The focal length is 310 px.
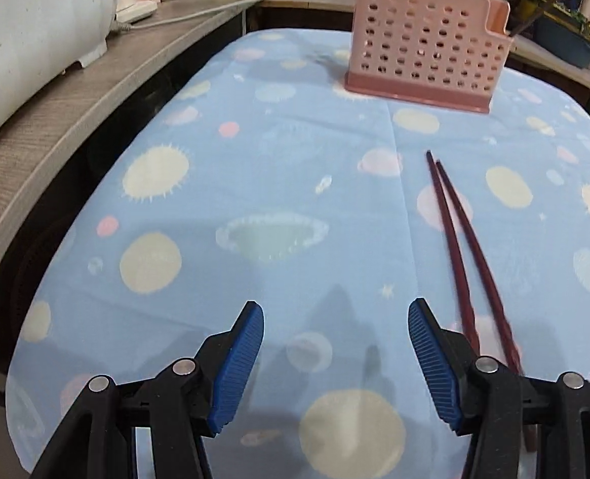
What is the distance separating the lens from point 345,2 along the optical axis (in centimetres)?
52.2

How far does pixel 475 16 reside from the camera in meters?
0.216

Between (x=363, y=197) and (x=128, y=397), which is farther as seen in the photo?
(x=363, y=197)

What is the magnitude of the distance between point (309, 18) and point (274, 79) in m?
0.364

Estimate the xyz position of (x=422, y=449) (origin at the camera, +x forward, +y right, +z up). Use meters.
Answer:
(0.125, 0.062, -0.111)

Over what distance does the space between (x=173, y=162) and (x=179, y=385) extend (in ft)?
0.738

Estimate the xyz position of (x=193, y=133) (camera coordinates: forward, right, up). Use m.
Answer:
(0.278, -0.100, 0.100)

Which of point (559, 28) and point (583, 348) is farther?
point (559, 28)

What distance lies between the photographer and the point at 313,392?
150mm

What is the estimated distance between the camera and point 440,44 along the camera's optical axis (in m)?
0.257

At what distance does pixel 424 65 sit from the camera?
0.277 metres

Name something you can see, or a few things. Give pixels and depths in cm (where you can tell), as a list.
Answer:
- basket (423, 45): 25.9 cm
- wooden shelf (55, 133)
- chopsticks (453, 249): 19.5 cm
- white tub (3, 16)

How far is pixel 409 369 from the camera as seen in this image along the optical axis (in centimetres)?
15.3

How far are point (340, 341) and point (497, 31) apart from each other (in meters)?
0.384

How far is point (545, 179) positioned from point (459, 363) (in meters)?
0.284

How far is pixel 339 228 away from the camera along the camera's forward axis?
8.29 inches

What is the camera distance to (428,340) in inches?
3.59
